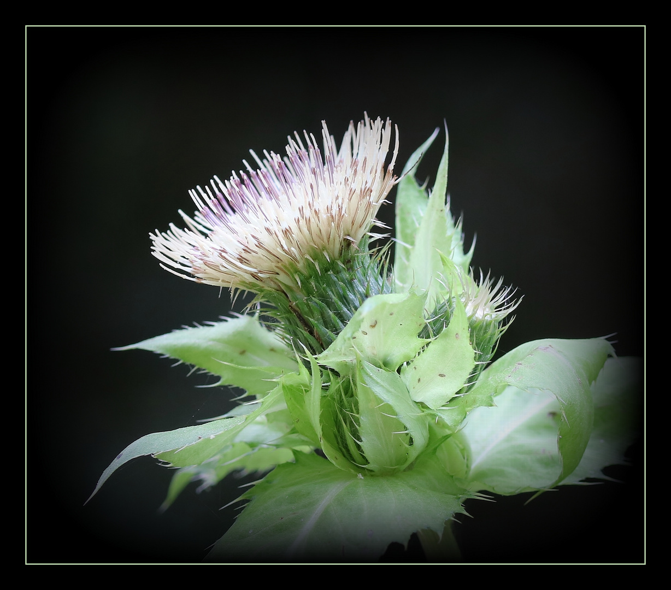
The pale green leaf underside located at (337, 513) lies at a distance from the white thistle florets located at (282, 211) of about 3 centimetres.
From where the picture was taken, the pale green leaf underside located at (337, 513) is about 8 centimetres away.
In this image, the depth of the white thistle florets located at (282, 211) is roughly 9 centimetres.
